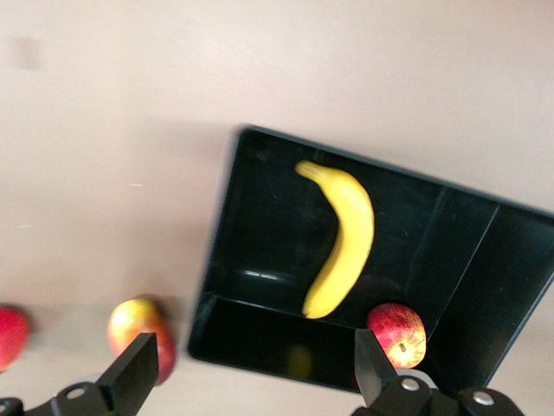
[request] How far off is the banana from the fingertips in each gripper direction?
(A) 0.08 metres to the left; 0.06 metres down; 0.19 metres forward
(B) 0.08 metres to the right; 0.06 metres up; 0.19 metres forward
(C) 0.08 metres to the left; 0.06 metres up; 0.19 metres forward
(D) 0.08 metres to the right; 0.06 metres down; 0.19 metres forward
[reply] B
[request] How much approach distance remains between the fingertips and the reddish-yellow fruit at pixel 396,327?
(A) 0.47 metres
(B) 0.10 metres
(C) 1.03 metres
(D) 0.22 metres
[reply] D
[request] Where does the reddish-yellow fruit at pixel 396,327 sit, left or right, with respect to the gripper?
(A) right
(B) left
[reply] A
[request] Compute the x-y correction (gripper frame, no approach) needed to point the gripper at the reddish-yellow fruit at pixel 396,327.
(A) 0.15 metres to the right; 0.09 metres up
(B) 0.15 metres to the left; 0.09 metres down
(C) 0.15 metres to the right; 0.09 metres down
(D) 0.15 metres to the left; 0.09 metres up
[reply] C
